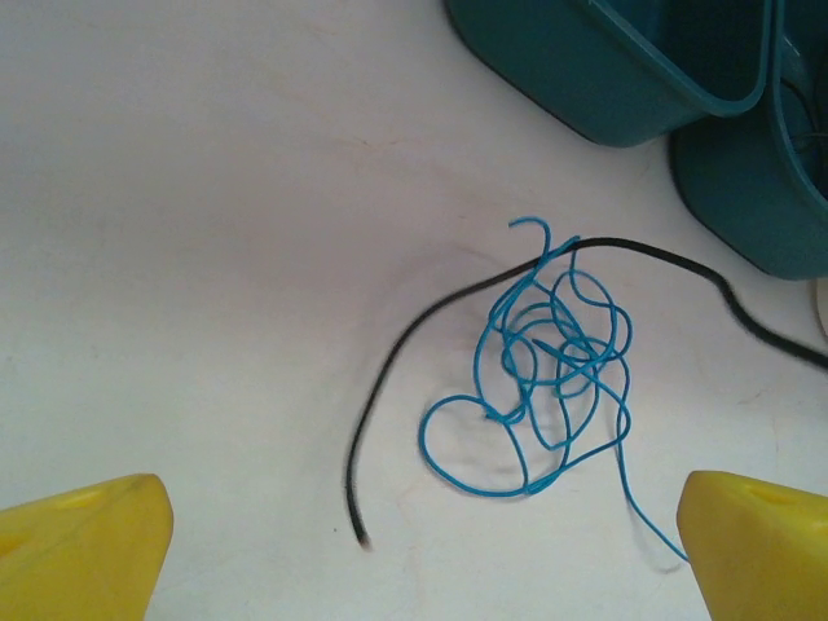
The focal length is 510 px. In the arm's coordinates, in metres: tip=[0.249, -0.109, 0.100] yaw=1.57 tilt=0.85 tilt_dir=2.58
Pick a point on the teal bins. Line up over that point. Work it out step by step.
Teal bins: at (608, 78)
Going straight down, the gripper lands at: (288, 472)
Gap right in the picture ≈ 0.118 m
Gap up in the picture ≈ 0.159 m
Picture right, in the arm's axes = (cos(yaw), sin(yaw)) = (cos(1.57), sin(1.57)) = (0.001, 1.000)
Picture up, in the arm's axes = (-sin(yaw), cos(yaw)) = (-1.000, 0.001)
Move = gap right · picture right + gap up · picture up = 0.118 · (0.001, 1.000) + 0.159 · (-1.000, 0.001) = (-0.159, 0.118) m
Target = tip + move = (0.249, -0.109) + (-0.159, 0.118) = (0.090, 0.009) m
Distance to move = √((-0.159)² + 0.118²) = 0.198 m
Lined up before moving (within 0.02 m)? 0.198 ≥ 0.02, so no
